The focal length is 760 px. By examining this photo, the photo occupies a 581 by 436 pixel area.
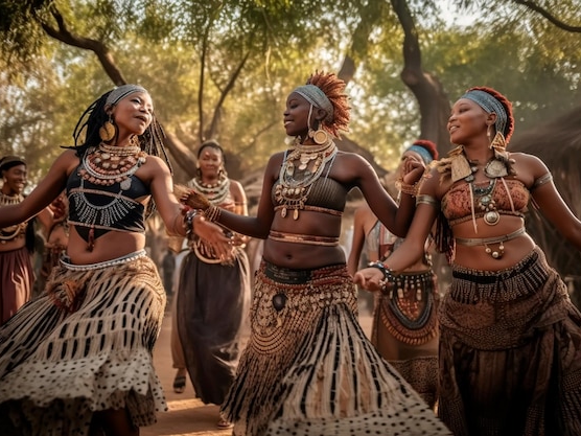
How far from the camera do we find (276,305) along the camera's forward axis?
4.52 m

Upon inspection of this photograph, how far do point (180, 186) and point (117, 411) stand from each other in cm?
141

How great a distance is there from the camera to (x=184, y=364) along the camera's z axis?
759 centimetres

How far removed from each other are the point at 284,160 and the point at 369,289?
1.32m

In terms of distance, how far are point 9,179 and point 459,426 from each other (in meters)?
5.76

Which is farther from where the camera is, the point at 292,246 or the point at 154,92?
the point at 154,92

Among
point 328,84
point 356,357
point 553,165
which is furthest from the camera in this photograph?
point 553,165

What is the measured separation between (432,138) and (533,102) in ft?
46.8

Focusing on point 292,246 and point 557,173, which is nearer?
point 292,246

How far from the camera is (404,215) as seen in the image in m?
4.59

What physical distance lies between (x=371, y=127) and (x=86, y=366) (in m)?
36.4

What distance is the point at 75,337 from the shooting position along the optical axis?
13.2 feet

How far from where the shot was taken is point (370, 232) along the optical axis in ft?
22.3

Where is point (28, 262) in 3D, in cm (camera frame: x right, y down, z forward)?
(-281, 48, 809)

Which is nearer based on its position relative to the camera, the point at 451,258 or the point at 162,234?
the point at 451,258

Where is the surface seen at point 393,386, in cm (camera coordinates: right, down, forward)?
(53, 86, 389)

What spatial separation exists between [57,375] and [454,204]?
238 cm

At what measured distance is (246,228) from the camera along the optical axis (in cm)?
483

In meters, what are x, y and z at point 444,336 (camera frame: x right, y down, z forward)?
(0.93, 0.71, 4.55)

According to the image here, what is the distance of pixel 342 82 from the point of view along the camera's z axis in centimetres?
485

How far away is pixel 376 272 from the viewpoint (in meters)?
3.91

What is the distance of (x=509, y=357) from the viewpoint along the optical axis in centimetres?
434

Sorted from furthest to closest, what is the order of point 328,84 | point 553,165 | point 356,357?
point 553,165
point 328,84
point 356,357
